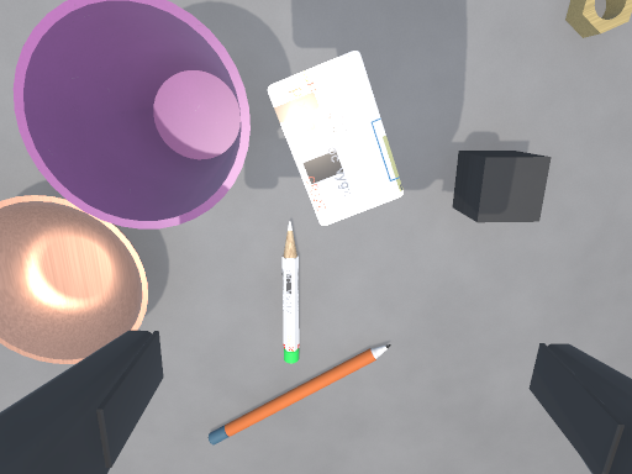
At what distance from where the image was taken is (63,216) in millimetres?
222

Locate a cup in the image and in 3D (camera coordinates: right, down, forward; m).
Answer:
[131, 110], at (-0.089, -0.061, 0.190)

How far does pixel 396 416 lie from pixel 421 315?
0.083 m

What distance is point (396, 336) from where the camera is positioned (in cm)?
26.8

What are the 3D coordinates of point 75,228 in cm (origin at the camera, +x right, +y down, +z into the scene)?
(-13.9, -0.5, 22.9)

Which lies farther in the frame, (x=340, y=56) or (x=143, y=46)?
(x=340, y=56)

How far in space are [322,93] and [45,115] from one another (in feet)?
0.433

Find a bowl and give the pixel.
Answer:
(66,280)

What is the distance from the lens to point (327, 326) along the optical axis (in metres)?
0.263

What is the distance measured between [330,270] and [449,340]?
9.9 cm

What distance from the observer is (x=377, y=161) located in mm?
230

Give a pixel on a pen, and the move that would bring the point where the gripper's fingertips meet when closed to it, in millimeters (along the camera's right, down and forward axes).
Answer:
[296, 394], offset (-21, 76, 169)

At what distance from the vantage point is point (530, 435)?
11.86 inches

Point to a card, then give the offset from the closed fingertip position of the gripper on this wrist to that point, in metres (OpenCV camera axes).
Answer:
(337,137), offset (0.004, -0.088, 0.126)

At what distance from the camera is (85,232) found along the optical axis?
230 mm

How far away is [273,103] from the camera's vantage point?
0.713ft

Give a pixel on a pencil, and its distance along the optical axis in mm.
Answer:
(290, 299), 244 mm

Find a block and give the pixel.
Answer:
(500,185)

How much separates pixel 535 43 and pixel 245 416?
11.50 inches

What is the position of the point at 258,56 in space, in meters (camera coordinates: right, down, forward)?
(-0.031, -0.096, 0.211)

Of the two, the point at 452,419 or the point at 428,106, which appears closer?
the point at 428,106

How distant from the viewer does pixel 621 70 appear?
22.4cm
